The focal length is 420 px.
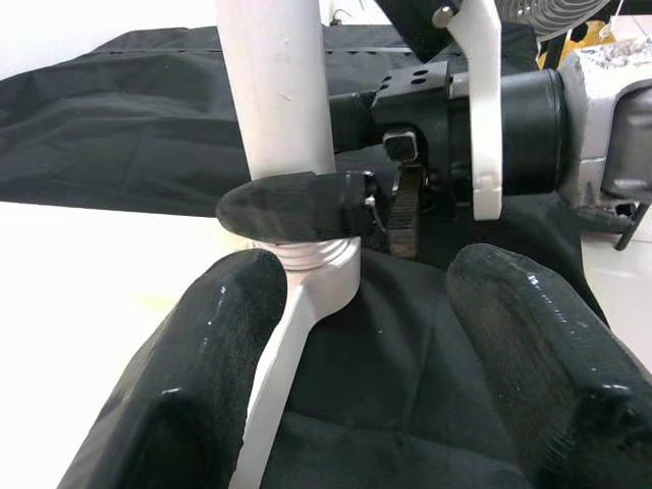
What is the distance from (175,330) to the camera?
0.07m

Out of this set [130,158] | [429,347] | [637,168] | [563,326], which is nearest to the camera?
[563,326]

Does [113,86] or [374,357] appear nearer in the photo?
[374,357]

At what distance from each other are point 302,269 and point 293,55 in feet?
0.29

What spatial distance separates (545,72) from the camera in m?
0.15

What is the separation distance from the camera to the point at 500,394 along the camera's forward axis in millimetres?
76

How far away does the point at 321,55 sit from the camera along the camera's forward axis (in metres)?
0.15

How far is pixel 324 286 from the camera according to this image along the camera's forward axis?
0.20 m

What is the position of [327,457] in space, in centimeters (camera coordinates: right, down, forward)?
(0.0, 8.6, 16.7)

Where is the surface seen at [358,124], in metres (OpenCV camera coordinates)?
(0.013, -0.053, 0.181)

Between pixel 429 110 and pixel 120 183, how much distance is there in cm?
23.9

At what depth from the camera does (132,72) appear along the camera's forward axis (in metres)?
0.42

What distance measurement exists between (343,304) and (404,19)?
0.444 feet

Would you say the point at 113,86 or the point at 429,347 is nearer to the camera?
the point at 429,347

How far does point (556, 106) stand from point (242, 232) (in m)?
0.13

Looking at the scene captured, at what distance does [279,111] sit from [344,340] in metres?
0.12

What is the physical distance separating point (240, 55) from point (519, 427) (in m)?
0.14

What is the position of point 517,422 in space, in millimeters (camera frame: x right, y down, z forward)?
(32, 30, 69)

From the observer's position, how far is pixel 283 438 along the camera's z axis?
17.4 cm

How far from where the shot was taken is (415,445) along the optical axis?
166 millimetres

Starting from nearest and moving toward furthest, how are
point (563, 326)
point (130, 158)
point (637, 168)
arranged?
point (563, 326) → point (637, 168) → point (130, 158)

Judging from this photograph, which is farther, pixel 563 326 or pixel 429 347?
pixel 429 347

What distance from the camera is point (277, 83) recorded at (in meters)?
0.15
